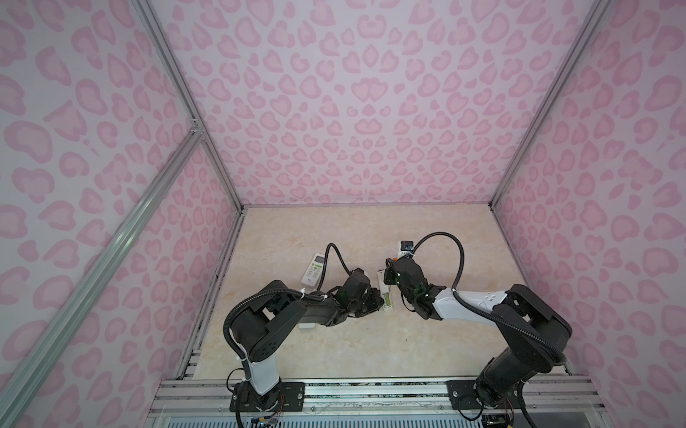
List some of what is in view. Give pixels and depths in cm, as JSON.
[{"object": "small white remote control", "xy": [312, 325], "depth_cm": 88.2}, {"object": "aluminium base rail", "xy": [321, 395], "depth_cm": 76.3}, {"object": "diagonal aluminium frame bar", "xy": [86, 287], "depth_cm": 53.5}, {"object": "white remote with green buttons", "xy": [315, 268], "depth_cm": 100.1}, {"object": "aluminium corner frame post", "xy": [169, 62], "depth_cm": 77.3}, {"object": "right rear aluminium frame post", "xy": [551, 95], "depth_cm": 87.0}]
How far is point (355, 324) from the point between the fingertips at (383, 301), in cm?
11.9
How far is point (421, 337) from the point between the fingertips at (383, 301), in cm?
16.1
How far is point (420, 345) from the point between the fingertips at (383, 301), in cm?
17.5
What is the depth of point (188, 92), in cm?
85.2
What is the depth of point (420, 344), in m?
0.847
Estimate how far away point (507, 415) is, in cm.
72.4
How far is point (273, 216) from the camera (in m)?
1.198
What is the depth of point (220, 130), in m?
0.972
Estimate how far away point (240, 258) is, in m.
1.052
